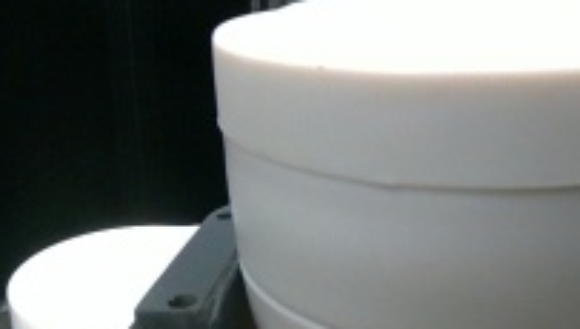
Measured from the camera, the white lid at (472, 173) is 5.5 cm away.
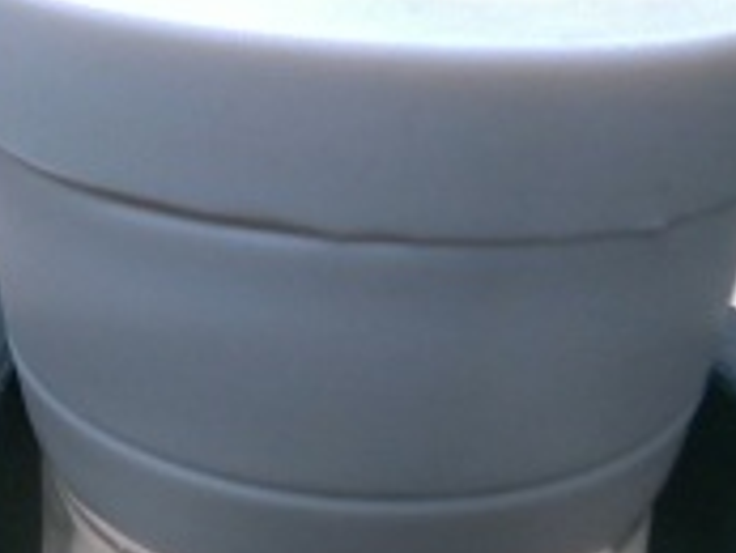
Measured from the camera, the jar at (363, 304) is 5.6 cm away.
